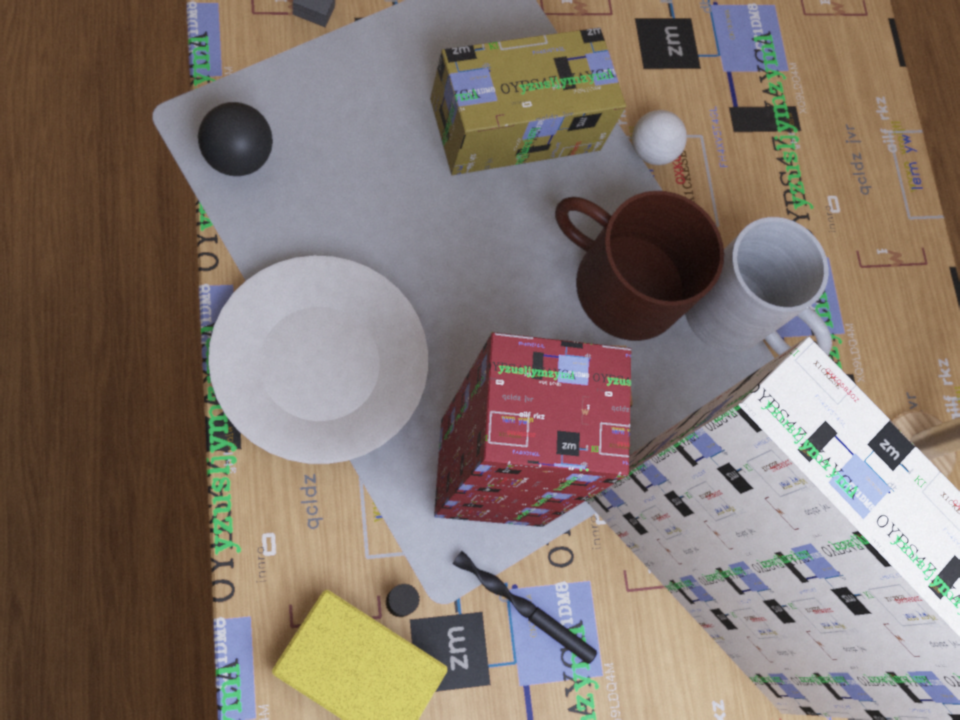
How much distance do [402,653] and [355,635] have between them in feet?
0.104

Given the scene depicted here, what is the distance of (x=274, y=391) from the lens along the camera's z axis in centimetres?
73.3

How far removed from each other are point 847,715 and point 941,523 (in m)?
0.205

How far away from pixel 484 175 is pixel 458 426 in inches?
9.49

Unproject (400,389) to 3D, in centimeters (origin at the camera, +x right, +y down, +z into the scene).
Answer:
(-5.5, 2.0, 73.9)

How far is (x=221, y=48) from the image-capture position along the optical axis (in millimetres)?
805

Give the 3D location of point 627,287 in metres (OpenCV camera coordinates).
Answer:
(0.099, -0.049, 0.717)

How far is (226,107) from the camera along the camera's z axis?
2.424 feet

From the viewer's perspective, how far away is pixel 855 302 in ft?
2.740

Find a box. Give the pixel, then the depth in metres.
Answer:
[534,430], 0.550 metres

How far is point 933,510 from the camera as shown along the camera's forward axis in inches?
19.39

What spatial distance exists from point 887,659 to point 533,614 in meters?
0.239

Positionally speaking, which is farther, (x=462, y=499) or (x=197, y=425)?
(x=197, y=425)

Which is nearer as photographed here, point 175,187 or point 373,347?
point 373,347

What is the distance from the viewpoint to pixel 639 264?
0.808 m

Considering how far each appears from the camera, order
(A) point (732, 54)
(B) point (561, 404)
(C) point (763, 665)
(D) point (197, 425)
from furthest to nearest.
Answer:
(D) point (197, 425) → (A) point (732, 54) → (C) point (763, 665) → (B) point (561, 404)

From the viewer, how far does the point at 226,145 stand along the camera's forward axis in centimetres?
73.3

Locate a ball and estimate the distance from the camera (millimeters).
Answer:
(235,139), 732 millimeters

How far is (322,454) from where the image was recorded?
0.713 metres
